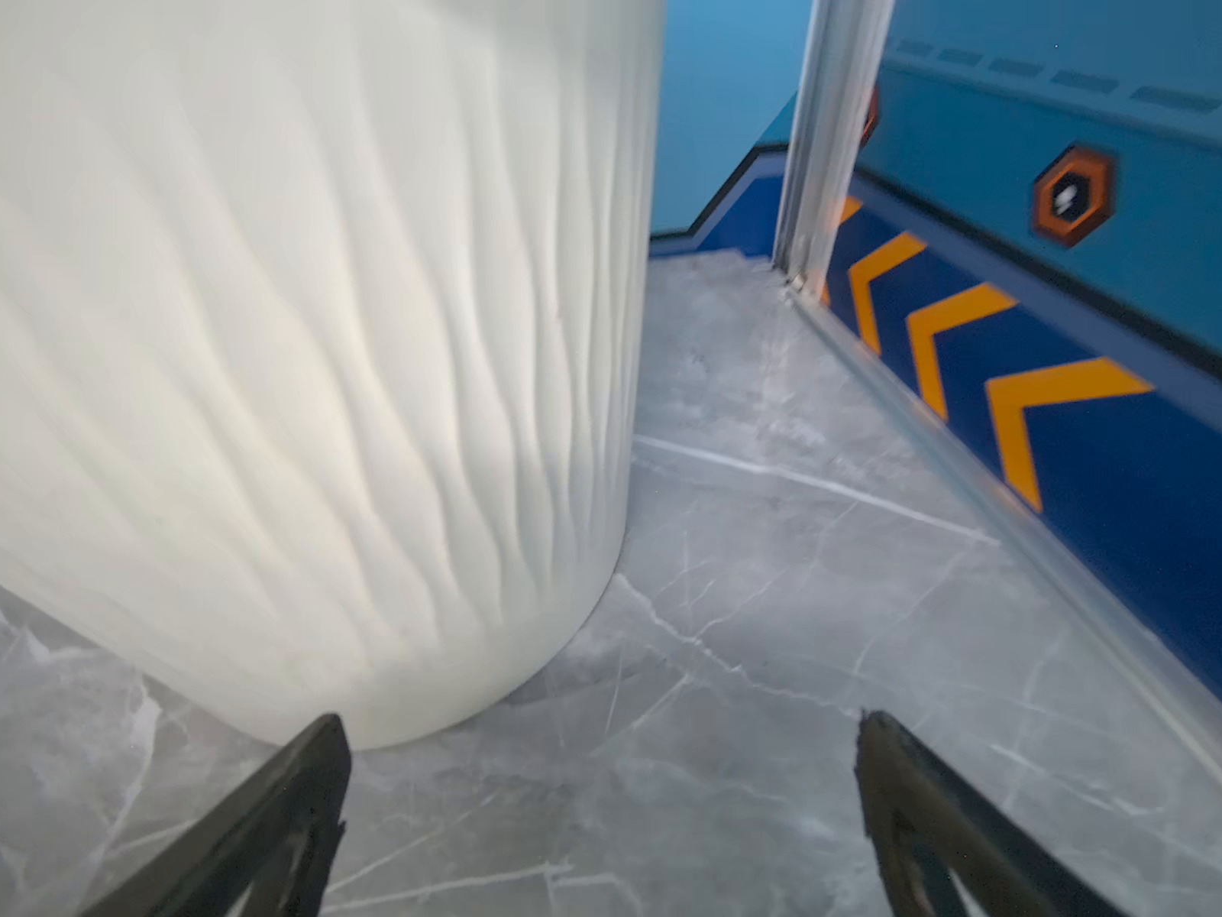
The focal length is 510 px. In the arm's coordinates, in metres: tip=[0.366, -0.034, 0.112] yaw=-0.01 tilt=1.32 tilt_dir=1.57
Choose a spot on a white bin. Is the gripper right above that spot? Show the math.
White bin: pixel (241, 356)
Going straight down, the gripper lands at: (621, 881)
Offset right in the picture ≈ -0.055 m
Offset up in the picture ≈ 0.031 m
Picture right, in the arm's axes = (cos(yaw), sin(yaw)) = (cos(-0.01), sin(-0.01)) = (1.000, -0.010)
Picture up, in the arm's axes = (-sin(yaw), cos(yaw)) = (0.010, 1.000)
Move = offset right × picture right + offset up × picture up = -0.055 × (1.000, -0.010) + 0.031 × (0.010, 1.000) = (-0.055, 0.032) m
New position = tip + move = (0.366, -0.034) + (-0.055, 0.032) = (0.311, -0.002) m
Length of the move = √((-0.055)² + 0.032²) = 0.064 m
Lined up (within 0.02 m)? 0.064 ≥ 0.02, so no
